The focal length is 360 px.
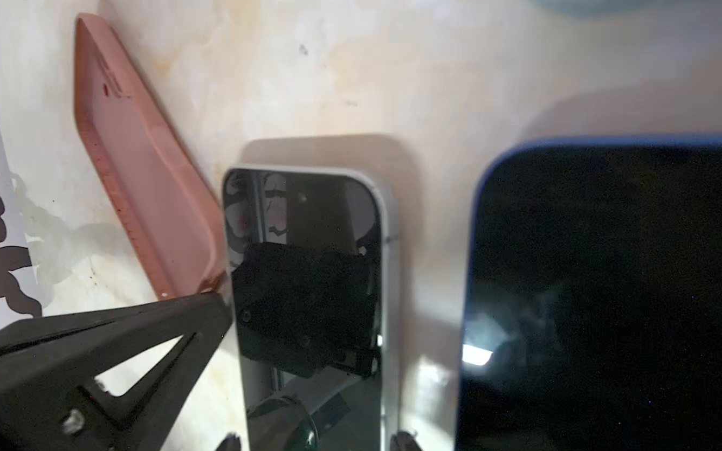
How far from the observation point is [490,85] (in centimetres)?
7.9

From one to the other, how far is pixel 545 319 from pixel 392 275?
36mm

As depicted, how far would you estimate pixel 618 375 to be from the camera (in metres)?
0.07

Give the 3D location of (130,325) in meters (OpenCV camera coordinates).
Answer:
(-0.084, 0.034, 0.121)

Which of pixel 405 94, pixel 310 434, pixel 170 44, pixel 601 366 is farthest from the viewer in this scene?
pixel 170 44

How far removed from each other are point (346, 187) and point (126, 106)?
0.16 metres

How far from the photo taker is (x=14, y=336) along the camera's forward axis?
115mm

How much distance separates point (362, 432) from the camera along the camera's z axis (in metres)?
0.10

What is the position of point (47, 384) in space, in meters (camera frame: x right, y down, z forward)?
(-0.098, 0.046, 0.098)

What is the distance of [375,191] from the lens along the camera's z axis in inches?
3.58

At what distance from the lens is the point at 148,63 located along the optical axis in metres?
0.16

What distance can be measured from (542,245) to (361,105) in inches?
2.13

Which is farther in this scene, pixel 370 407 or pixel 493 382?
pixel 370 407

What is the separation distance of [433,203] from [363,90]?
0.03 metres

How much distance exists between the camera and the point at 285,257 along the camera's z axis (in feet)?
0.37

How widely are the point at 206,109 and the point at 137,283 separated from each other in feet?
0.46

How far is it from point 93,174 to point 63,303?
233 millimetres

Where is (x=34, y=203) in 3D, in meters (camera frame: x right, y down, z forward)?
(-0.378, -0.024, 0.377)

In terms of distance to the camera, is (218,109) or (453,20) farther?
(218,109)

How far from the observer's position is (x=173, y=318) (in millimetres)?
130

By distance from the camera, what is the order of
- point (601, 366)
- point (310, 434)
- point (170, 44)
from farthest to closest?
point (170, 44) > point (310, 434) > point (601, 366)

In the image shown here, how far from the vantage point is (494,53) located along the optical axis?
7.8 cm
